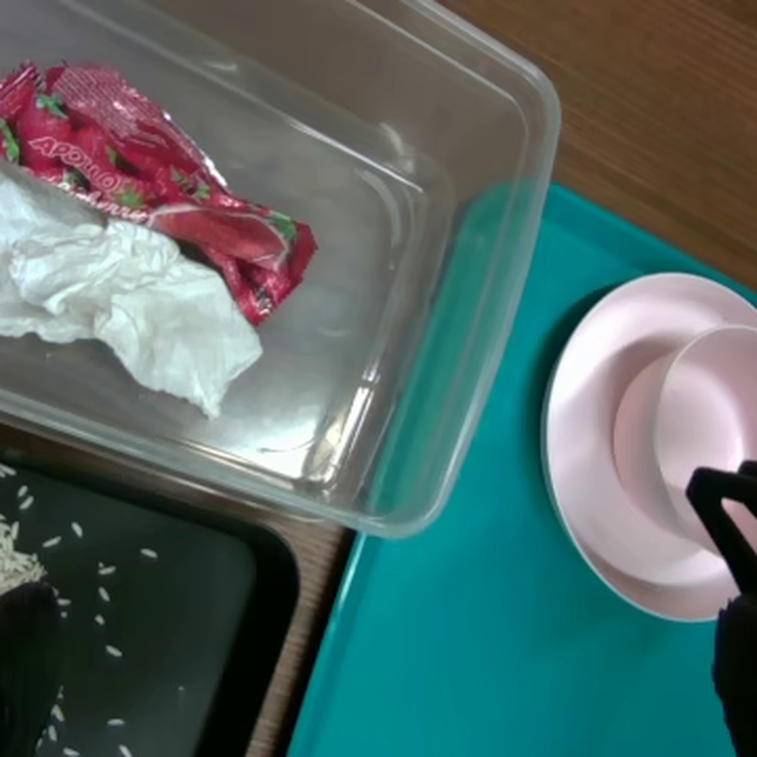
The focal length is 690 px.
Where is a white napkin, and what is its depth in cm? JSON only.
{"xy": [85, 276], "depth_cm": 25.7}
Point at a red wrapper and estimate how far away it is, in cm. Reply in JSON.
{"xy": [62, 118], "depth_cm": 25.2}
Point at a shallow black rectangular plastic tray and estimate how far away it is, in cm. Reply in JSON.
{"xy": [196, 612], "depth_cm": 29.2}
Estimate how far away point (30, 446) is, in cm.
27.5
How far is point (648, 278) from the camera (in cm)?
37.8
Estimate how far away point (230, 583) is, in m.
0.30
